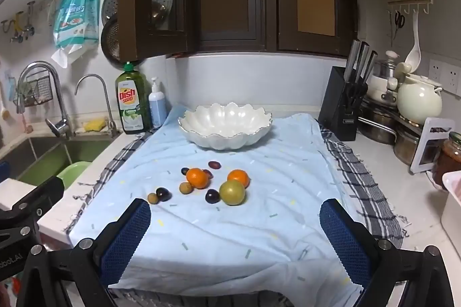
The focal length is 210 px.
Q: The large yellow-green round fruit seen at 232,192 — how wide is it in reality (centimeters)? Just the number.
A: 5
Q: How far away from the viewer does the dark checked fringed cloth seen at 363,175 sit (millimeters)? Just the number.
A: 443
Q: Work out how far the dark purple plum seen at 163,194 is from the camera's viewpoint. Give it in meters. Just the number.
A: 0.39
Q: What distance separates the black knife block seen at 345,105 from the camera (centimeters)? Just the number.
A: 58
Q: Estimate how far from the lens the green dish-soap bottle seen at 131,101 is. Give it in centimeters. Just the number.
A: 64
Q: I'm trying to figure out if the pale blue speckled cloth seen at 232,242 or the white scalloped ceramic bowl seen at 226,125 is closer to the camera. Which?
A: pale blue speckled cloth
